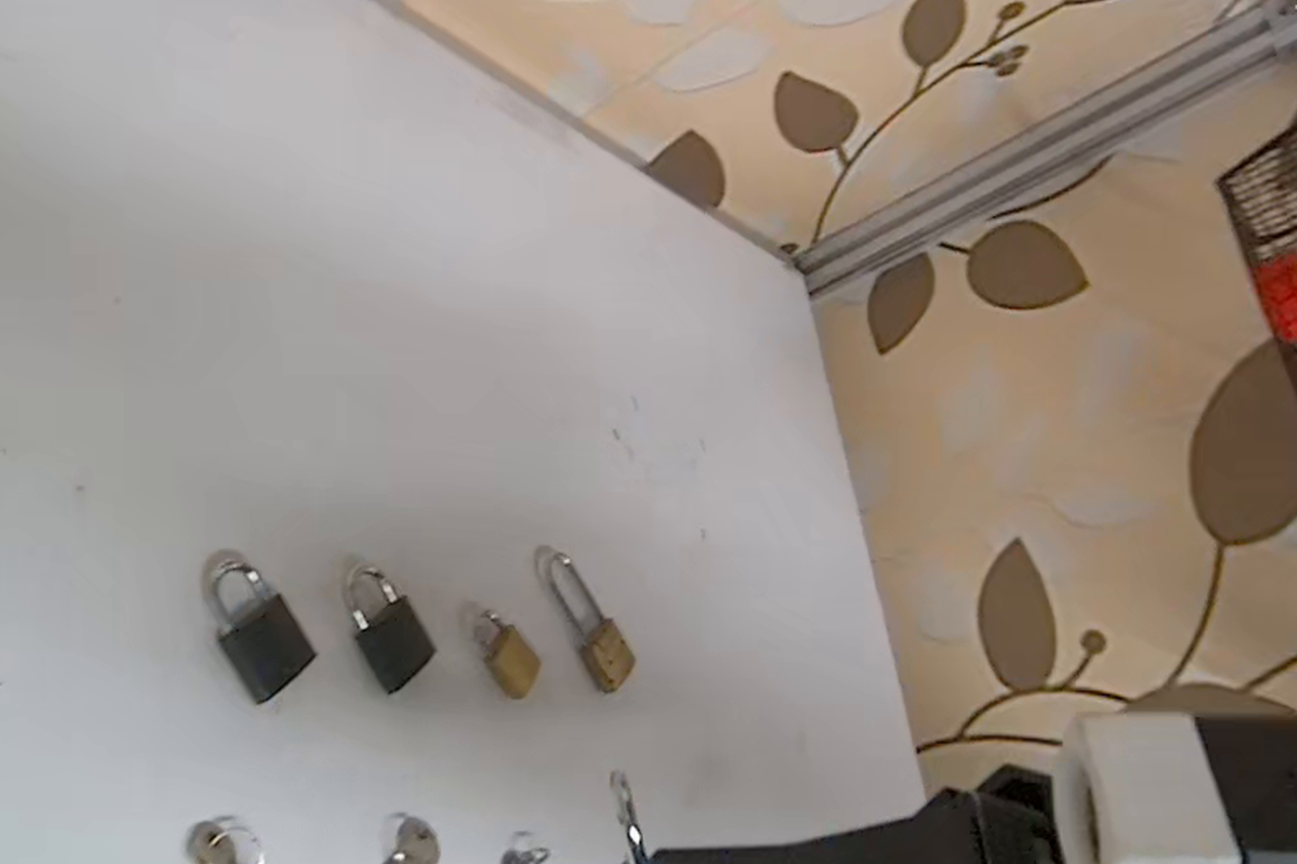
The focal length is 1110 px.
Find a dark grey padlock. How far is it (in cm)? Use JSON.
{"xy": [389, 626], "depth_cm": 47.6}
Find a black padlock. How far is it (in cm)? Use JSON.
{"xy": [268, 648], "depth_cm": 42.5}
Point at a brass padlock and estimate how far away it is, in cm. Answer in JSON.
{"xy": [610, 661], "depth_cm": 57.8}
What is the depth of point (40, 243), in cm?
42.0
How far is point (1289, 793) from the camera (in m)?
0.194
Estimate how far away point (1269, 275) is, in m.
0.675
